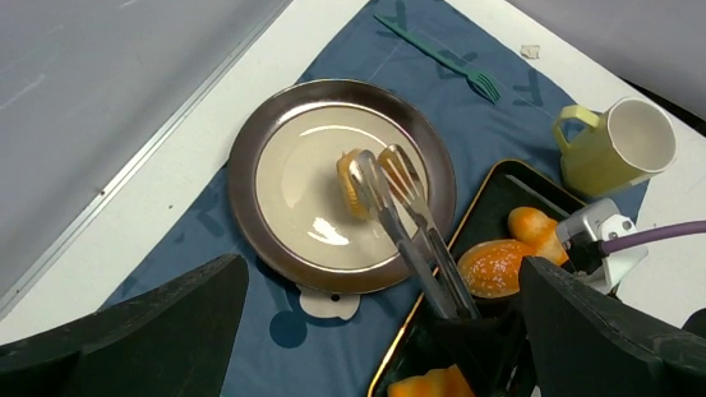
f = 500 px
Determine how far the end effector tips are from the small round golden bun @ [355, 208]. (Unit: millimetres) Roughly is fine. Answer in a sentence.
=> The distance from the fingertips to the small round golden bun @ [355, 208] is 319 mm.
